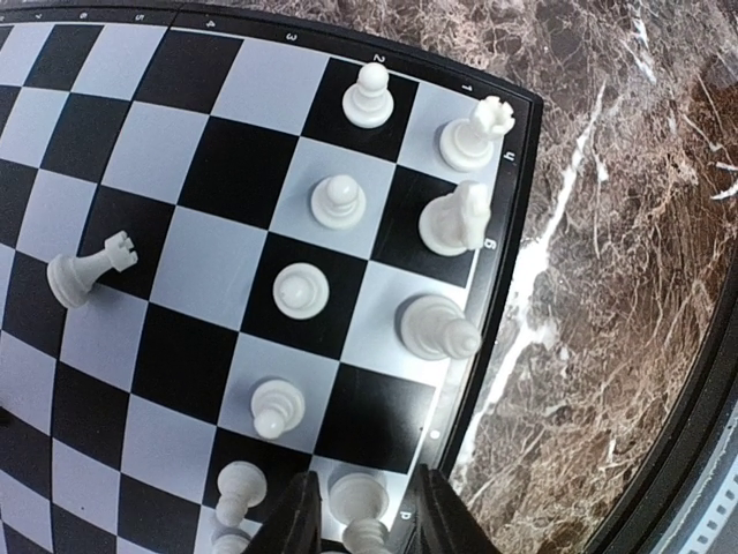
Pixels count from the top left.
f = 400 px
<question>What's the depth of the spot at pixel [103, 433] in this frame? Round it.</question>
<answer>4 inches.</answer>
<question>How far apart are the spot at pixel [345, 54] and the rook at [81, 271] in real space, point to point? Round it.</question>
<answer>4 inches.</answer>
<question>What's the distance from my viewpoint to the spot at pixel [601, 92]? Round it.</question>
<answer>6 inches.</answer>
<question>The rook at [81, 271] is how far from the camera? Round it.</question>
<answer>4 inches.</answer>
<question>Range to the spot at pixel [314, 90]? Round it.</question>
<answer>5 inches.</answer>
<question>How far into the scene is the spot at pixel [113, 180], counting from the camera? Round it.</question>
<answer>4 inches.</answer>
<question>distance from the spot at pixel [314, 90] to the spot at pixel [318, 152]? Round it.</question>
<answer>1 inch.</answer>
